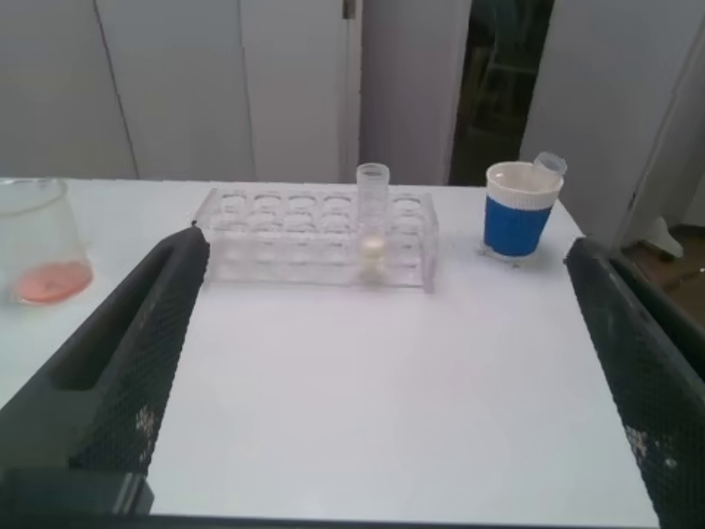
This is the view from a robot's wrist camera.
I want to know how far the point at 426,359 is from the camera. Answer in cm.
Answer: ~41.0 cm.
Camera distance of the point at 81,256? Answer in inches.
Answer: ~18.7 in.
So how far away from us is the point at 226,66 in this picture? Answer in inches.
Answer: ~52.3 in.
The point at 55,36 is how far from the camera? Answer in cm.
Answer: ~125.0 cm.
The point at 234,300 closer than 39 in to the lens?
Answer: Yes.
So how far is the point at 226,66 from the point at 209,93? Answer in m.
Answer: ~0.098 m.
